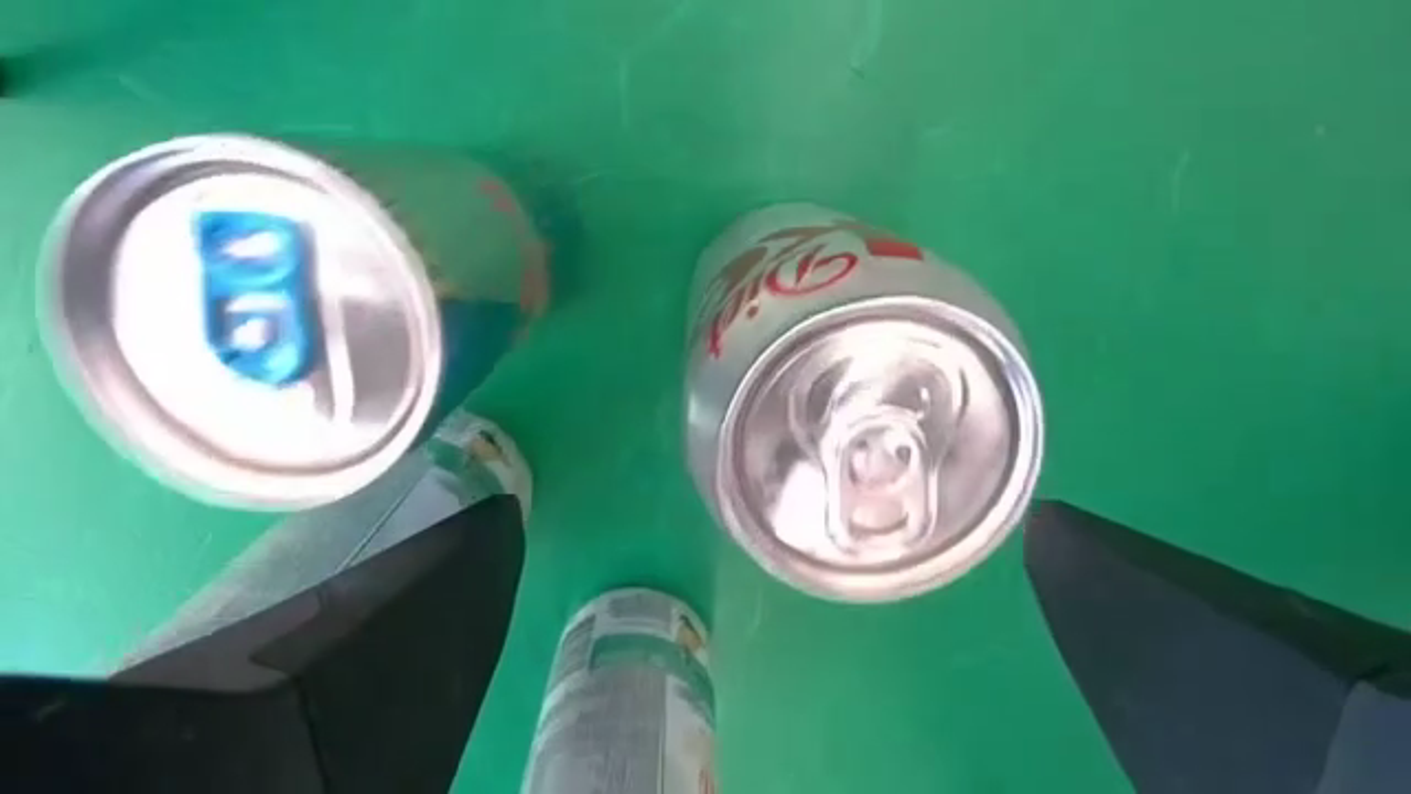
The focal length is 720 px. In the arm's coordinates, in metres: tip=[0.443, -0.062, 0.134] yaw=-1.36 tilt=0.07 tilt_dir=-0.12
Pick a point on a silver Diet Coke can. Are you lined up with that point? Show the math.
Silver Diet Coke can: pixel (865, 411)
Going straight down, the gripper lands at: (758, 449)
Offset right in the image ≈ 0.021 m
Offset up in the image ≈ 0.009 m
Image right, in the arm's axes = (cos(yaw), sin(yaw)) = (cos(-1.36), sin(-1.36)) = (0.209, -0.978)
Image up, in the arm's axes = (-sin(yaw), cos(yaw)) = (0.978, 0.209)
Move = offset right · image right + offset up · image up = 0.021 · (0.209, -0.978) + 0.009 · (0.978, 0.209) = (0.013, -0.019) m
New position = tip + move = (0.443, -0.062) + (0.013, -0.019) = (0.456, -0.081) m
Length of the move = √(0.013² + (-0.019)²) = 0.023 m
Lined up (within 0.02 m)? 0.023 ≥ 0.02, so no
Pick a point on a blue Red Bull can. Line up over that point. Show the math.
Blue Red Bull can: pixel (296, 290)
Going straight down, the gripper lands at: (758, 449)
Offset right in the image ≈ -0.066 m
Offset up in the image ≈ 0.038 m
Image right, in the arm's axes = (cos(yaw), sin(yaw)) = (cos(-1.36), sin(-1.36)) = (0.209, -0.978)
Image up, in the arm's axes = (-sin(yaw), cos(yaw)) = (0.978, 0.209)
Move = offset right · image right + offset up · image up = -0.066 · (0.209, -0.978) + 0.038 · (0.978, 0.209) = (0.023, 0.072) m
New position = tip + move = (0.443, -0.062) + (0.023, 0.072) = (0.466, 0.010) m
Length of the move = √(0.023² + 0.072²) = 0.076 m
Lined up to begin with (within 0.02 m)? 0.076 ≥ 0.02, so no
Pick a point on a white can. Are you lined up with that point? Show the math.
White can: pixel (625, 737)
Going straight down, the gripper lands at: (758, 449)
Offset right in the image ≈ -0.033 m
Offset up in the image ≈ -0.092 m
Image right, in the arm's axes = (cos(yaw), sin(yaw)) = (cos(-1.36), sin(-1.36)) = (0.209, -0.978)
Image up, in the arm's axes = (-sin(yaw), cos(yaw)) = (0.978, 0.209)
Move = offset right · image right + offset up · image up = -0.033 · (0.209, -0.978) + (-0.092) · (0.978, 0.209) = (-0.097, 0.013) m
New position = tip + move = (0.443, -0.062) + (-0.097, 0.013) = (0.346, -0.049) m
Length of the move = √((-0.097)² + 0.013²) = 0.098 m
Lined up (within 0.02 m)? 0.098 ≥ 0.02, so no
